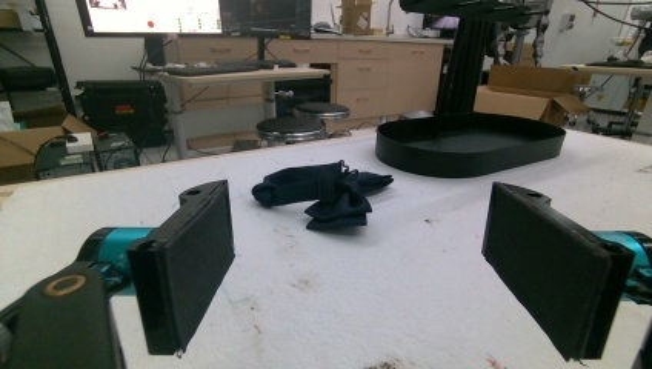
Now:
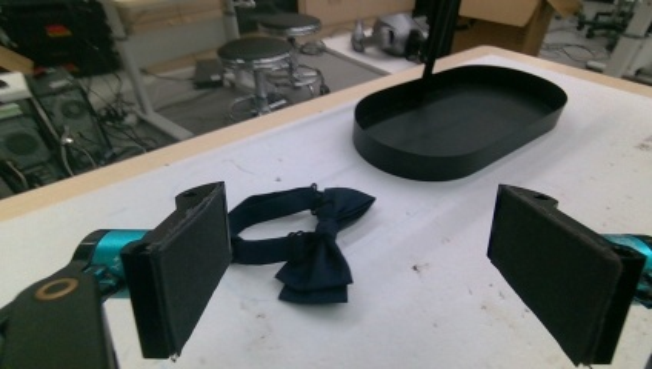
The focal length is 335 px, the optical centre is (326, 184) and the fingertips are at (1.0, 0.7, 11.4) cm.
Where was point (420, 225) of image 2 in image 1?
[432, 199]
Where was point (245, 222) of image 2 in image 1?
[281, 183]
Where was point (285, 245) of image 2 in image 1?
[316, 186]
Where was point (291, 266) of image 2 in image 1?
[318, 207]
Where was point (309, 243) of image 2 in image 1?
[336, 191]
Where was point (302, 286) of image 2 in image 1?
[327, 216]
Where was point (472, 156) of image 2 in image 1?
[480, 157]
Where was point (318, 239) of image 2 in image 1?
[343, 190]
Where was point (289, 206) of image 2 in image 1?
[320, 175]
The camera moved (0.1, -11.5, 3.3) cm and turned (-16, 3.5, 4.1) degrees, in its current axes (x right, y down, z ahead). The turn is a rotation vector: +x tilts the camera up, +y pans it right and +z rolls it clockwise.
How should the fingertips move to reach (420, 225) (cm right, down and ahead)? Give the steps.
In image 1: (432, 199)
Lens distortion: small
Corrected for the turn = (432, 199) rotated by (16, -3.5, -4.1) degrees = (410, 97)
Parallax in y = 97 − 225 = -128 px
Pixels from centre = 97 − 184 = -87 px
Depth = (focal length × move down − pixels from centre × move ahead) ÷ parallax = (335 × (-11.5) − (-87) × 3.3) ÷ (-128) = (-3852.5 − (-287.1)) ÷ (-128) = -3565.4 ÷ (-128) = 27.9 cm
Right of the camera = (x − centre x) × depth ÷ focal length = (420 − 326) × 27.9 ÷ 335 = 7.8 cm
Down from the camera = (y − centre y) × depth ÷ focal length = (225 − 184) × 27.9 ÷ 335 = 3.4 cm
Offset = (right, down, depth) − fingertips = (7.8, 3.4, 27.9) − (1.0, 0.7, 11.4) = (6.8, 2.7, 16.5) cm
Would closing now pinch that exact spot? no
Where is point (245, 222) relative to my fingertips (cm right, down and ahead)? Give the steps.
In image 1: (281, 183)
Lens distortion: small
Corrected for the turn = (281, 183) rotated by (16, -3.5, -4.1) degrees = (254, 91)
Parallax in y = 91 − 222 = -131 px
Pixels from centre = 91 − 184 = -93 px
Depth = (focal length × move down − pixels from centre × move ahead) ÷ parallax = (335 × (-11.5) − (-93) × 3.3) ÷ (-131) = (-3852.5 − (-306.9)) ÷ (-131) = -3545.6 ÷ (-131) = 27.1 cm
Right of the camera = (x − centre x) × depth ÷ focal length = (245 − 326) × 27.1 ÷ 335 = -6.6 cm
Down from the camera = (y − centre y) × depth ÷ focal length = (222 − 184) × 27.1 ÷ 335 = 3.1 cm
Offset = (right, down, depth) − fingertips = (-6.6, 3.1, 27.1) − (1.0, 0.7, 11.4) = (-7.6, 2.4, 15.7) cm
Would closing now pinch that exact spot? no
